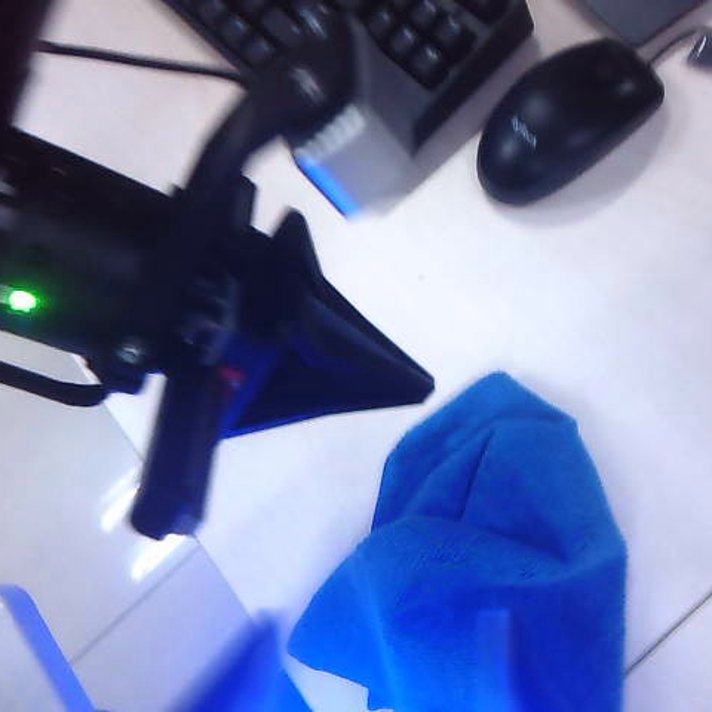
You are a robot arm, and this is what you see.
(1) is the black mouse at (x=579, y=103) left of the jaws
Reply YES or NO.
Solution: NO
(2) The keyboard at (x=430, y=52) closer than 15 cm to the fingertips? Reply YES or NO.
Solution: NO
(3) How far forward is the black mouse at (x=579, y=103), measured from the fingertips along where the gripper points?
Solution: 31 cm
